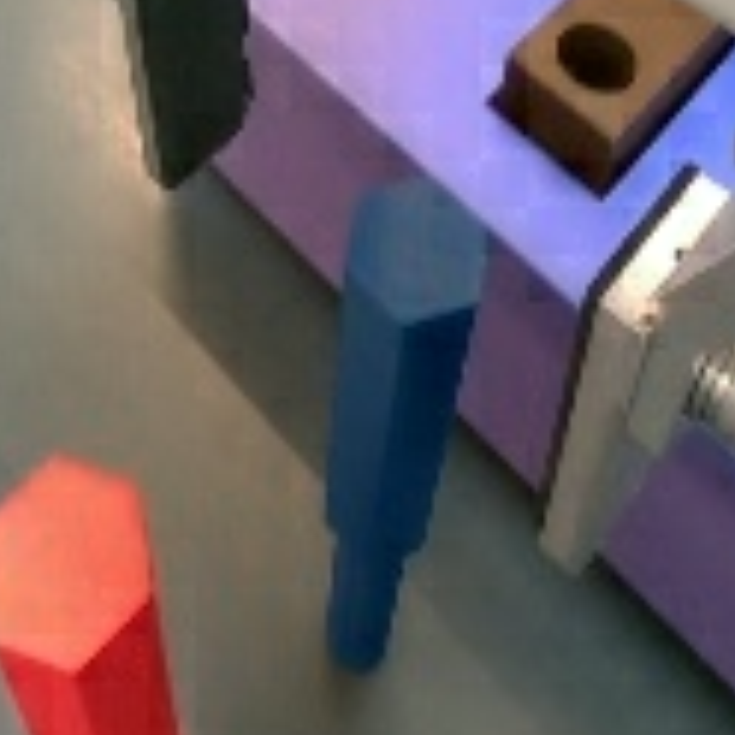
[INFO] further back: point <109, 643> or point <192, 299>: point <192, 299>
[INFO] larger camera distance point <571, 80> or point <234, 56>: point <571, 80>
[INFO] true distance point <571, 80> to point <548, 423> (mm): 64
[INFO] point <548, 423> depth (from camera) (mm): 218
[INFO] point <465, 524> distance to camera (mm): 233
